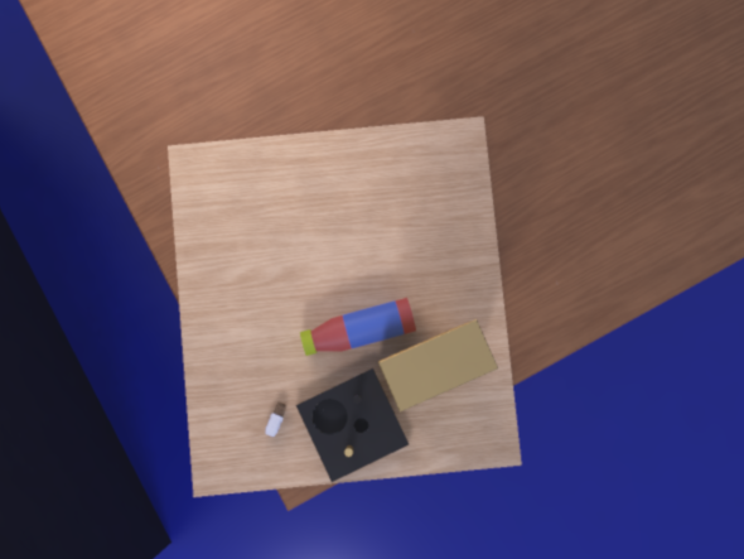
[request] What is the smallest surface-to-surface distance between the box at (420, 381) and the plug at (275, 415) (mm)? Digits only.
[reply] 122
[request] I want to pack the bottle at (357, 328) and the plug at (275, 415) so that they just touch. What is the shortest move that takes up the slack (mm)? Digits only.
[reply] 64
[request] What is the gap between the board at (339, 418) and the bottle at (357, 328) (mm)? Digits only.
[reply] 29
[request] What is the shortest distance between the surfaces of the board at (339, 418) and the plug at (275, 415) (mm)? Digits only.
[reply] 11
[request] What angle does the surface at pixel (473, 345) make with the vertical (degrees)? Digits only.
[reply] 90
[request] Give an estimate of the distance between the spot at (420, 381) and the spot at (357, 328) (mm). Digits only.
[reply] 192
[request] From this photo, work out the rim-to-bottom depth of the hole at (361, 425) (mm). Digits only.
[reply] 12
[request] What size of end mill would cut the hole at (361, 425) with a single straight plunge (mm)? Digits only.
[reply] 18
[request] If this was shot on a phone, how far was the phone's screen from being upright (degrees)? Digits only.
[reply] 85
